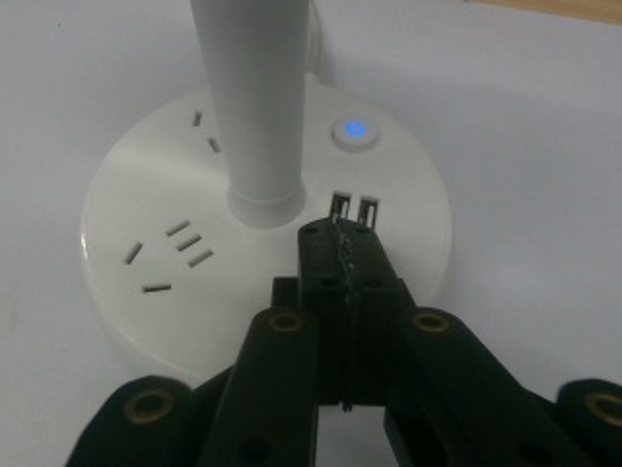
Calculate the distance from pixel (69, 436) to pixel (232, 78).
A. 0.113 m
B. 0.503 m
C. 0.239 m
D. 1.062 m
Answer: A.
How far away from the viewer does pixel (232, 78) sit?
A. 0.149 m
B. 0.073 m
Answer: B.
Tell me the distance from the viewpoint to pixel (621, 226).
A. 0.106 m
B. 0.171 m
Answer: B.
Q: distance between pixel (621, 226) and pixel (345, 347)?
A. 0.151 m
B. 0.251 m
C. 0.090 m
D. 0.054 m
Answer: A.
Give me the depth of pixel (356, 191).
A. 0.072 m
B. 0.135 m
C. 0.021 m
D. 0.039 m
Answer: B.
I'd like to know which is nearer the camera: pixel (37, 216) or pixel (69, 436).
A. pixel (37, 216)
B. pixel (69, 436)
Answer: B.
In this picture, how far from the camera is pixel (475, 86)?
A. 0.111 m
B. 0.404 m
C. 0.212 m
D. 0.058 m
Answer: C.
